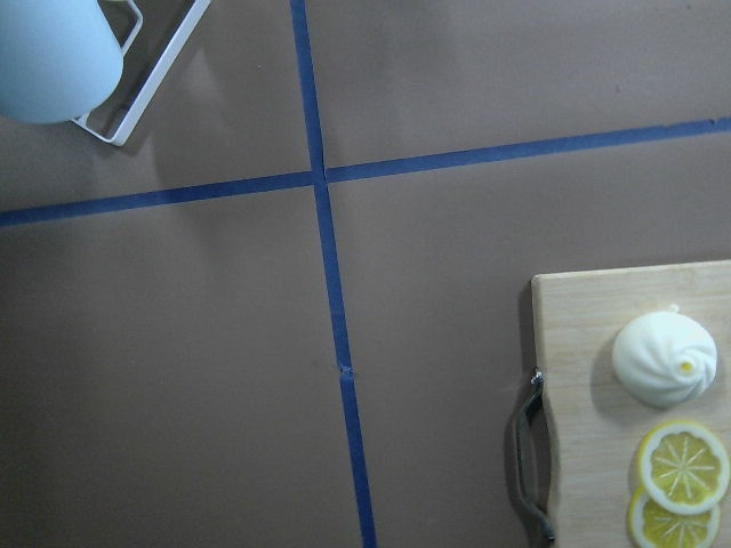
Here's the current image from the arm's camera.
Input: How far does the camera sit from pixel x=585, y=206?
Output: Roughly 35.5 centimetres.
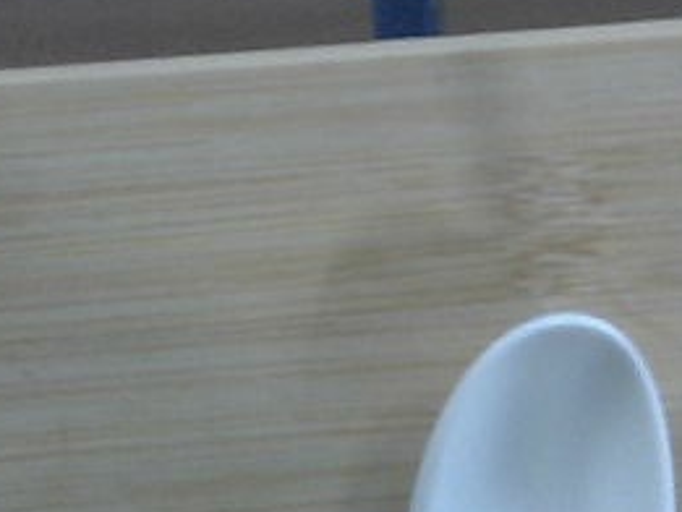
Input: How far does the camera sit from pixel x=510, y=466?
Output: Roughly 15.0 centimetres.
